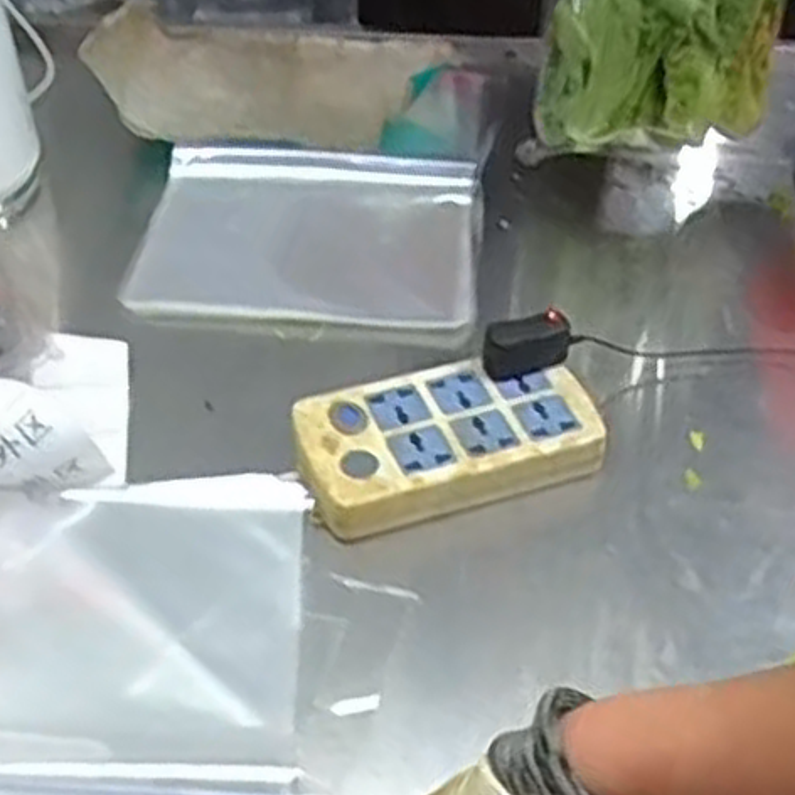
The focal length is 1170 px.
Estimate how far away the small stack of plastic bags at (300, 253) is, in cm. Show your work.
Opposite edges: (139, 240), (476, 265)
Physical size ≈ 26.1 cm
Apparent size = √((476 - 139)² + (265 - 240)²) = 338 px
Distance = focal length · physical size / apparent size = 1170 · 26.1 / 338 = 90.3 cm
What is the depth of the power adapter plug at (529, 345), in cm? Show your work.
Opposite edges: (480, 360), (576, 338)
Physical size ≈ 6.3 cm
Apparent size = √((576 - 480)² + (360 - 338)²) = 98 px
Distance = focal length · physical size / apparent size = 1170 · 6.3 / 98 = 75.2 cm
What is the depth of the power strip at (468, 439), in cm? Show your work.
Opposite edges: (301, 479), (597, 405)
Physical size ≈ 18.9 cm
Apparent size = √((597 - 301)² + (479 - 405)²) = 305 px
Distance = focal length · physical size / apparent size = 1170 · 18.9 / 305 = 72.5 cm
